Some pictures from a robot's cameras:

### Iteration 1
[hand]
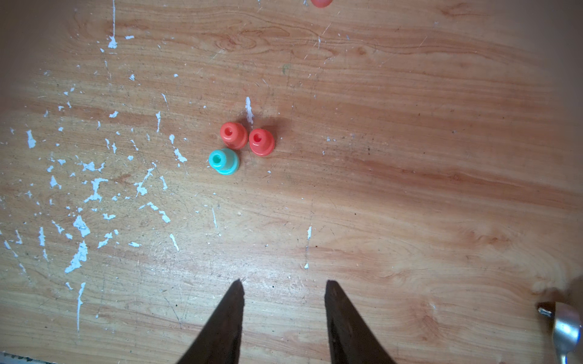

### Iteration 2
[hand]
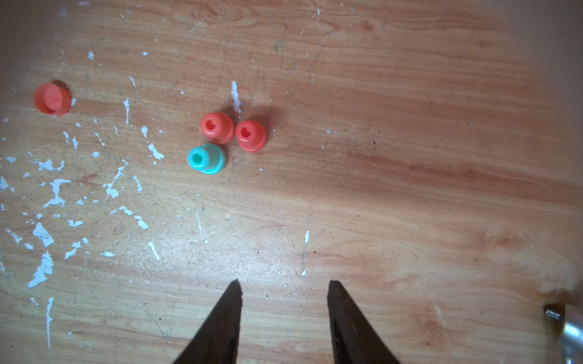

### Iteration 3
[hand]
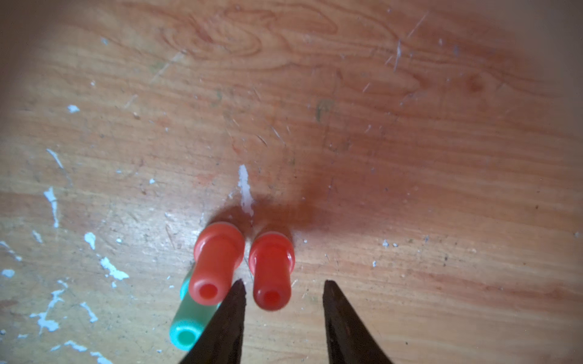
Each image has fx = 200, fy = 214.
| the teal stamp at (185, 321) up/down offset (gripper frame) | Down: 0.008 m. |
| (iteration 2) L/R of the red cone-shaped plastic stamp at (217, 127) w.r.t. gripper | Left. |
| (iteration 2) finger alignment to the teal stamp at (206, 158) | Left: 0.063 m, up: 0.029 m. |
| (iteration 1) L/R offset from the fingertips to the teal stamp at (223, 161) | Left: 0.059 m. |
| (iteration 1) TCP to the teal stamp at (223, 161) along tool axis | 0.114 m. |
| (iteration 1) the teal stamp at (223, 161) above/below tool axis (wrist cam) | Up: 0.015 m. |
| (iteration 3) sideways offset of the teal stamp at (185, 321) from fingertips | Left: 0.045 m. |
